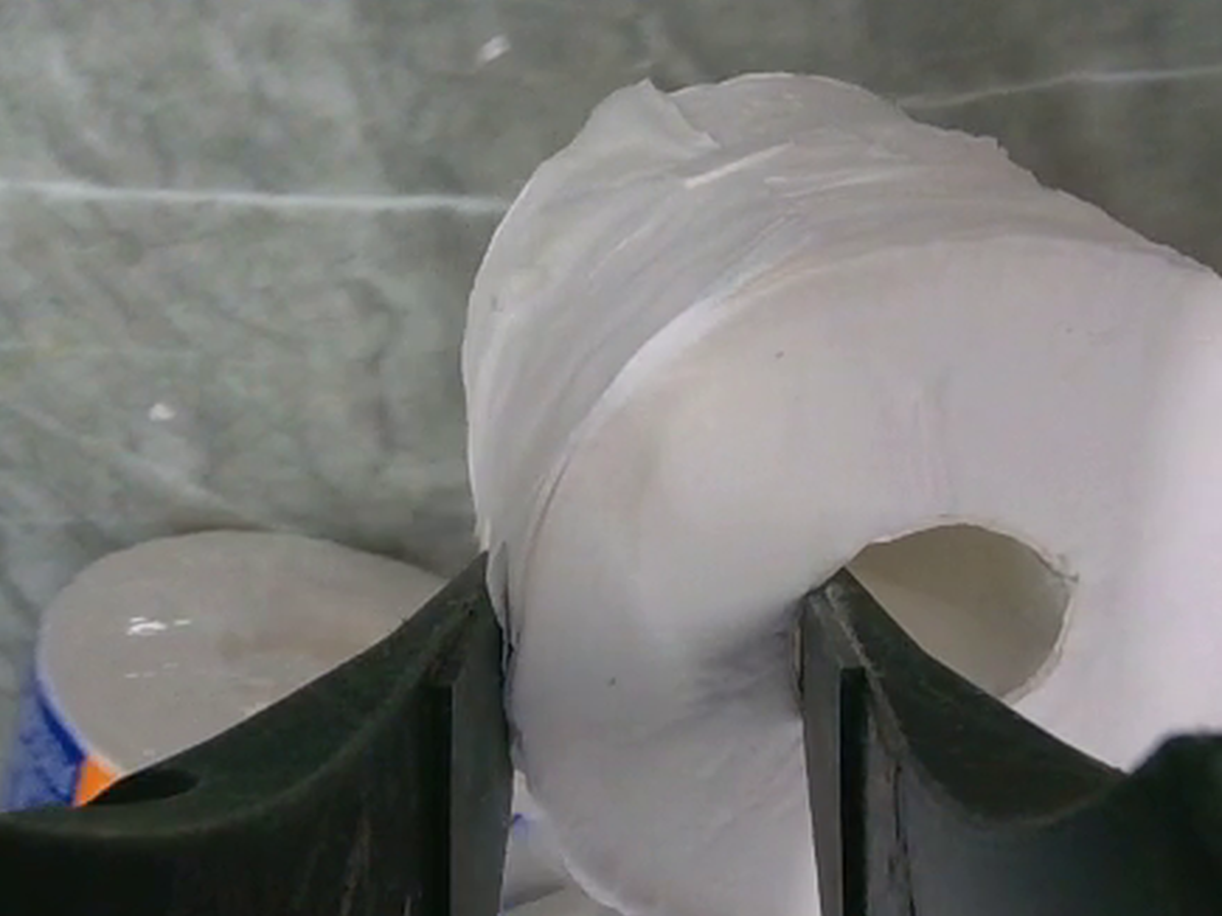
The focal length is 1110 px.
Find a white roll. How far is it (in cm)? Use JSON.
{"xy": [790, 327], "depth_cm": 11.3}
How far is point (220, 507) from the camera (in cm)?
25.8
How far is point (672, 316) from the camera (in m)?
0.115
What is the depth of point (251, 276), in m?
0.237
